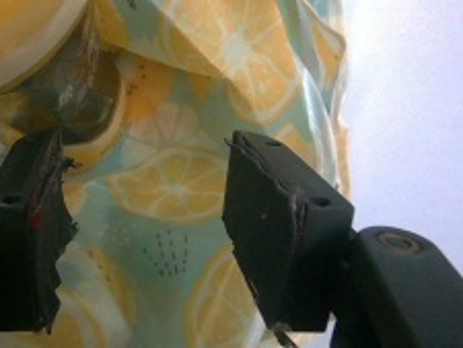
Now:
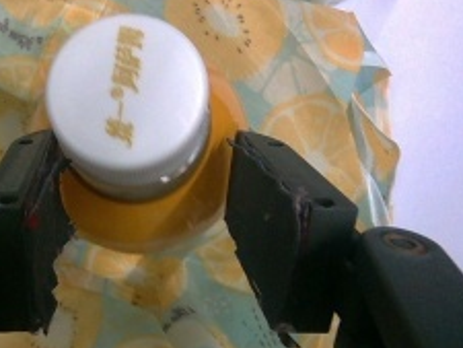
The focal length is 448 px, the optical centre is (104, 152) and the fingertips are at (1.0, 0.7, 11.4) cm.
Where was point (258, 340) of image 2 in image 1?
[157, 269]
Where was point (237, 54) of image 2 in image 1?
out of view
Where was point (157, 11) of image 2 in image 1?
out of view
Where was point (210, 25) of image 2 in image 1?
out of view
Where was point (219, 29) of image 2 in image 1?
out of view
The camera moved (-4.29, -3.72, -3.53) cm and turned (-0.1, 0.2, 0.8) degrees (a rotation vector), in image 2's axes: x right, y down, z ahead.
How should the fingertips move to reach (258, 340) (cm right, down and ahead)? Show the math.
Match in image 1: (157, 269)
Lens distortion: small
Without the rotation = (157, 269) rotated by (0.1, -0.2, -0.8) degrees = (157, 267)
Shift in x = 157 - 258 = -101 px
Pixels from centre = 157 - 104 = 53 px
Depth = (focal length * move right - pixels from centre * move ahead) / shift = (448 * (-4.29) - 53 * (-3.53)) / (-101) = (-1921.92 - (-187.09)) / (-101) = -1734.83 / (-101) = 17.2 cm
Right of the camera = (x - centre x) * depth / focal length = (258 - 104) * 17.2 / 448 = 5.9 cm
Down from the camera = (y - centre y) * depth / focal length = (340 - 152) * 17.2 / 448 = 7.2 cm
From the fingertips = (right, down, depth) - fingertips = (5.9, 7.2, 17.2) - (1.0, 0.7, 11.4) = (4.9, 6.5, 5.8) cm
Would closing now pinch that exact spot? no
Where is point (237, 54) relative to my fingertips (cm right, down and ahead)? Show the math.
Match in image 1: out of view, so can't triangulate
Estimated depth: about 17.3 cm
Right of the camera = (x - centre x) * depth / focal length = (237 - 104) * 17.3 / 448 = 5.1 cm
Down from the camera = (y - centre y) * depth / focal length = (54 - 152) * 17.3 / 448 = -3.8 cm
From the fingertips = (right, down, depth) - fingertips = (5.1, -3.8, 17.3) - (1.0, 0.7, 11.4) = (4.1, -4.5, 5.9) cm
Would closing now pinch that exact spot? no
